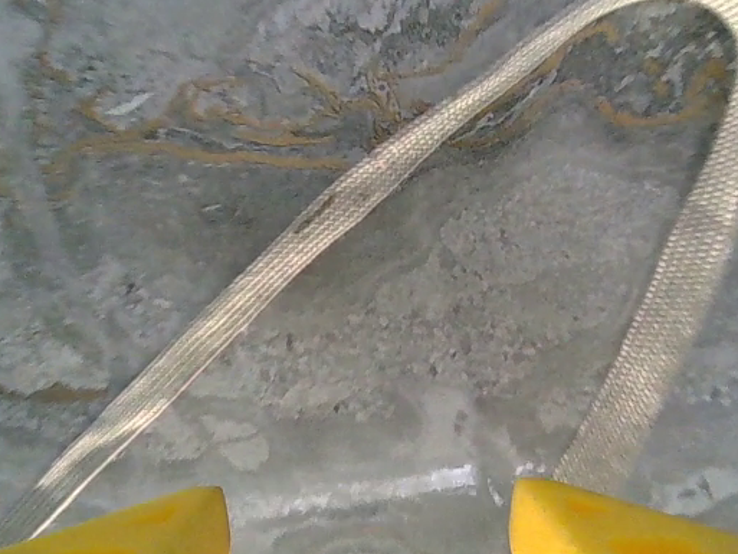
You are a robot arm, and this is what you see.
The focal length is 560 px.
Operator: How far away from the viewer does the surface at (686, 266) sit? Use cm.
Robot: 10.7
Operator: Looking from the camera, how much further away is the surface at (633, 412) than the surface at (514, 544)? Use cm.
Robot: 2.3
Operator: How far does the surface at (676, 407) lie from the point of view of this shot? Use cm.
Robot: 11.3
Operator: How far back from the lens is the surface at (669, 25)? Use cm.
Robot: 10.0
